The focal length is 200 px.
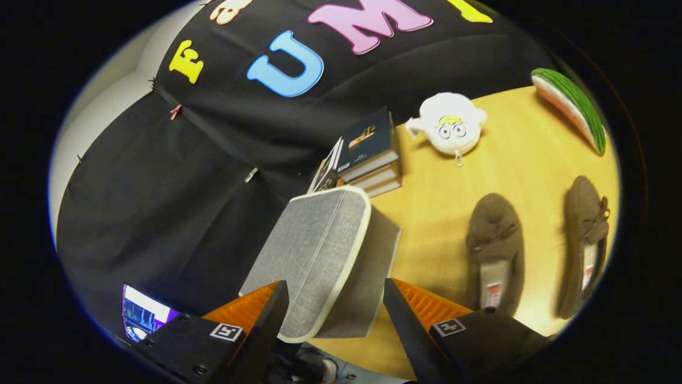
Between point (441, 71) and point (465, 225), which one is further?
point (441, 71)

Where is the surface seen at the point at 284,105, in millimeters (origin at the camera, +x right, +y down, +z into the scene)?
(-251, -448, 783)

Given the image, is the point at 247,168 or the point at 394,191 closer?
the point at 394,191

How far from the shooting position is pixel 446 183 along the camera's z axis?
38.0 cm

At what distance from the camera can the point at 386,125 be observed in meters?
0.479

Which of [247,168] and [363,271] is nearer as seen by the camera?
[363,271]

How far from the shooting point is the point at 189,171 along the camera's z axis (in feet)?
2.697

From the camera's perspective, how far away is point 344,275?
20.6 centimetres

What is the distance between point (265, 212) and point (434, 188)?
3.089 ft

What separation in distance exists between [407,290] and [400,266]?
23.8 centimetres

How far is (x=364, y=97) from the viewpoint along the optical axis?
695mm

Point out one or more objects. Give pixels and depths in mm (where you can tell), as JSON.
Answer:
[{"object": "screen", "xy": [143, 316]}, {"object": "grey fabric storage box", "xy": [368, 267], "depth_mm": 280}, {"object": "white plush toy", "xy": [448, 127], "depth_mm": 358}, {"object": "wooden table", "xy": [440, 184], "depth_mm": 391}, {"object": "watermelon-slice toy", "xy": [575, 105]}]

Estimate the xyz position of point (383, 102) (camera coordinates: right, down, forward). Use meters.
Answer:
(0.170, -0.407, 0.695)

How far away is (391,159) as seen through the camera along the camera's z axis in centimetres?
41.9

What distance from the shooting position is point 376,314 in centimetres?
28.0

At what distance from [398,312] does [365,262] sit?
0.184m

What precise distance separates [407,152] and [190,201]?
1018 mm

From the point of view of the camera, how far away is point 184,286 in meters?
0.628
